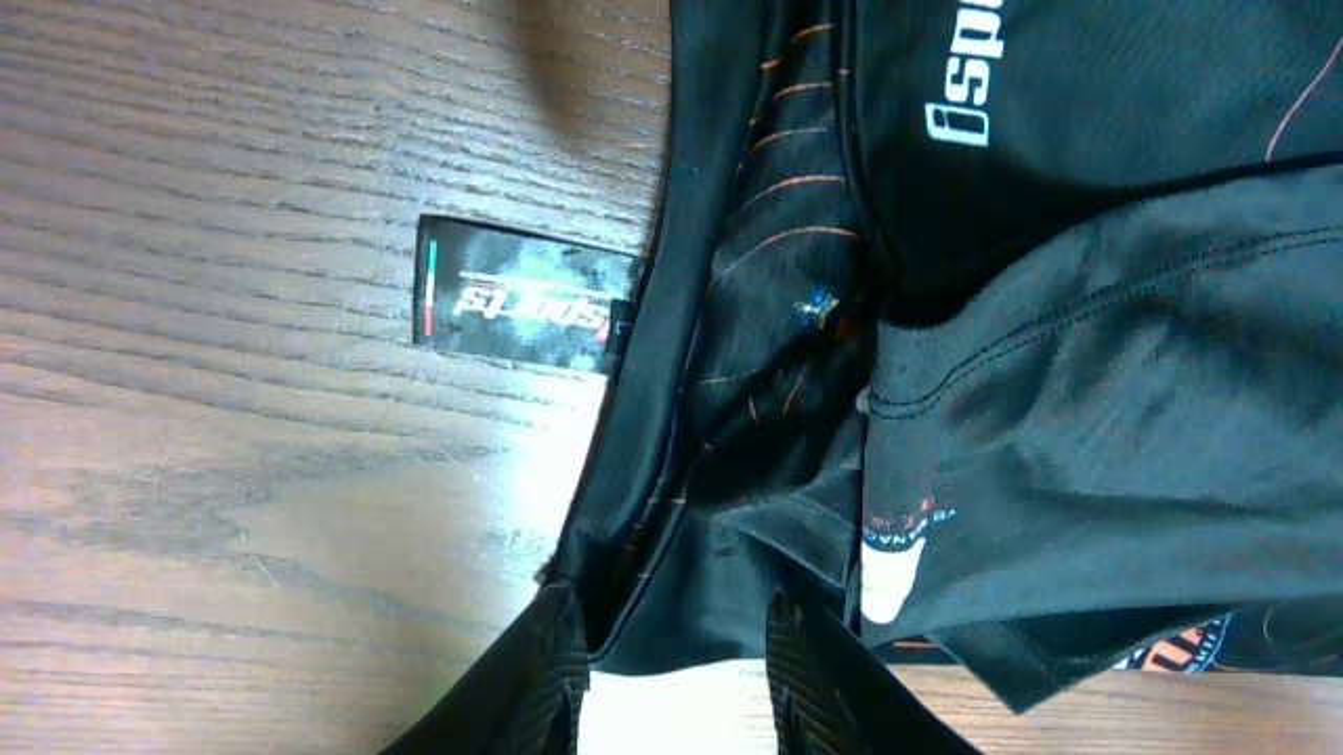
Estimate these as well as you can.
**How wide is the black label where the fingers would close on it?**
43 mm

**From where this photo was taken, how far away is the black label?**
148 mm

